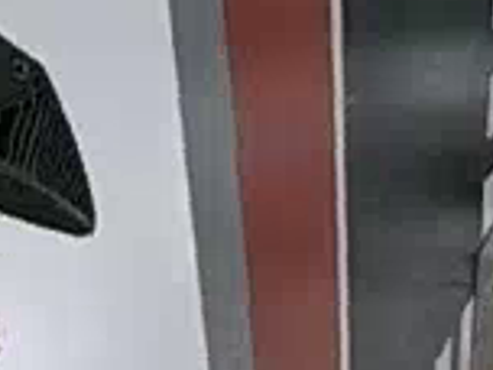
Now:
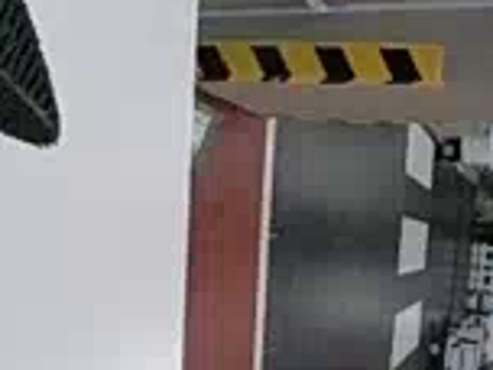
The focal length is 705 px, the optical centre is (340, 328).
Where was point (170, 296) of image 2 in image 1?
out of view
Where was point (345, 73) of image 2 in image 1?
out of view
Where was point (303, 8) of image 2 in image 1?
out of view
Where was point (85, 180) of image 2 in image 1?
out of view
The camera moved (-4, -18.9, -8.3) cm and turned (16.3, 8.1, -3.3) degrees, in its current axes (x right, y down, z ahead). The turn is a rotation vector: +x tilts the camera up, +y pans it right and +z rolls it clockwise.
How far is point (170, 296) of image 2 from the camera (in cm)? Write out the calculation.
Same point in image 1: out of view, so can't triangulate
Depth ≈ 49.5 cm
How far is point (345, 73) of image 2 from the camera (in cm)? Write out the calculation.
Same point in image 1: out of view, so can't triangulate
Depth ≈ 200.2 cm
